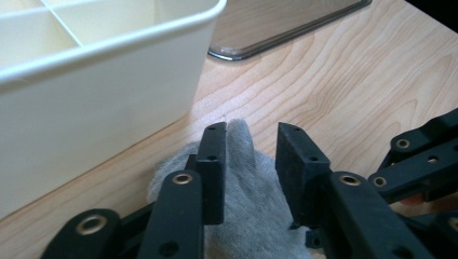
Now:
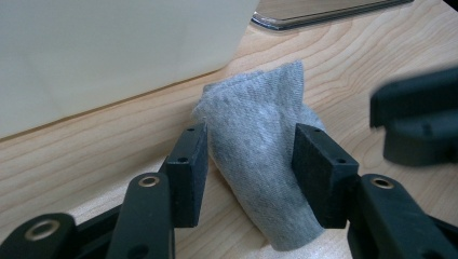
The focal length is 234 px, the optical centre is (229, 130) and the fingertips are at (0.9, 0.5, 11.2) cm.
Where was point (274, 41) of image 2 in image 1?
[237, 72]
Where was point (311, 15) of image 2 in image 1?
[272, 38]
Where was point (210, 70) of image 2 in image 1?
[171, 122]
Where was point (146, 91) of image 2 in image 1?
[102, 161]
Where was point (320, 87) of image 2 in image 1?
[289, 115]
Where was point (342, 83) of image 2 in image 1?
[311, 105]
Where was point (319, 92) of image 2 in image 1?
[288, 120]
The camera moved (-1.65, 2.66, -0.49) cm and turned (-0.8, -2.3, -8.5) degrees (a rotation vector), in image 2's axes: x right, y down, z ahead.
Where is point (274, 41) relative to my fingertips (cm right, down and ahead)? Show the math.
Match in image 1: (237, 72)
Lens distortion: small
Without the rotation = (237, 72) rotated by (0.8, 2.3, 8.5) degrees = (255, 71)
Parallax in y = 71 - 41 = 30 px
Pixels from centre = 71 - 130 = -59 px
Depth = (focal length * move down - pixels from centre * move ahead) / parallax = (234 * 2.66 - (-59) * (-0.49)) / 30 = (622.44 - 28.91) / 30 = 593.53 / 30 = 19.8 cm
Right of the camera = (x - centre x) * depth / focal length = (274 - 229) * 19.8 / 234 = 3.8 cm
Down from the camera = (y - centre y) * depth / focal length = (41 - 130) * 19.8 / 234 = -7.5 cm
Offset = (right, down, depth) - fingertips = (3.8, -7.5, 19.8) - (0.9, 0.5, 11.2) = (2.9, -8.0, 8.6) cm
Between the fingers? no
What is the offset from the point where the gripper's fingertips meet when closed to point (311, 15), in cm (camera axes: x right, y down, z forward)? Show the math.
Match in image 1: (272, 38)
Lens distortion: small
Without the rotation = (272, 38) rotated by (0.8, 2.3, 8.5) degrees = (296, 42)
Parallax in y = 42 - 15 = 27 px
Pixels from centre = 42 - 130 = -88 px
Depth = (focal length * move down - pixels from centre * move ahead) / parallax = (234 * 2.66 - (-88) * (-0.49)) / 27 = (622.44 - 43.12) / 27 = 579.32 / 27 = 21.5 cm
Right of the camera ~ 7.5 cm
Down from the camera ~ -10.8 cm
Offset = (right, down, depth) - fingertips = (7.5, -10.8, 21.5) - (0.9, 0.5, 11.2) = (6.6, -11.3, 10.3) cm
Between the fingers? no
